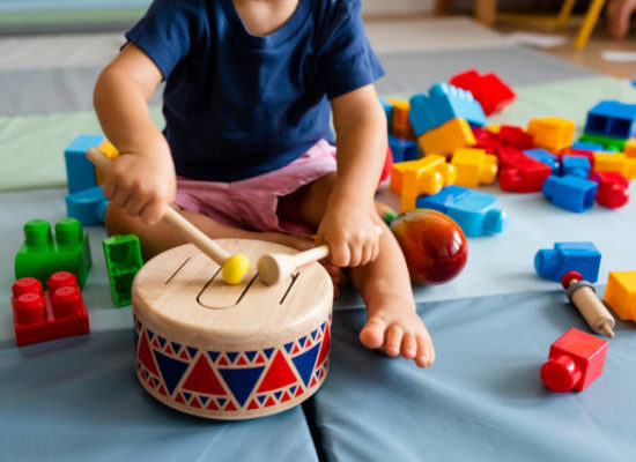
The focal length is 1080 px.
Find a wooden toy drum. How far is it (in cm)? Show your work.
Pixel: (229, 334)
Edge pixels: (134, 322), (328, 345)
Size in pixels = √((328 - 134)² + (345 - 322)²) = 195 px
Physical size ≈ 15.0 cm
Depth = focal length × physical size / size in pixels = 1080 × 15.0 / 195 = 83.1 cm
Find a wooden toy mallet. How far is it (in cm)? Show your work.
Pixel: (191, 232)
Edge pixels: (88, 150), (244, 275)
Size in pixels = √((244 - 88)² + (275 - 150)²) = 200 px
Physical size ≈ 15.9 cm
Depth = focal length × physical size / size in pixels = 1080 × 15.9 / 200 = 85.9 cm
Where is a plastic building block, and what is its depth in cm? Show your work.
Pixel: (468, 209)
Edge pixels: (420, 196), (507, 224)
Size in pixels = √((507 - 420)² + (224 - 196)²) = 91 px
Physical size ≈ 9.6 cm
Depth = focal length × physical size / size in pixels = 1080 × 9.6 / 91 = 113.9 cm
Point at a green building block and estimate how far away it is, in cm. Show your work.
Pixel: (53, 251)
Edge pixels: (15, 255), (89, 246)
Size in pixels = √((89 - 15)² + (255 - 246)²) = 75 px
Physical size ≈ 6.9 cm
Depth = focal length × physical size / size in pixels = 1080 × 6.9 / 75 = 99.4 cm
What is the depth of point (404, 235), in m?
1.016
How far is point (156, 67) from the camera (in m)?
0.972
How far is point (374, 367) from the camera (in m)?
0.900
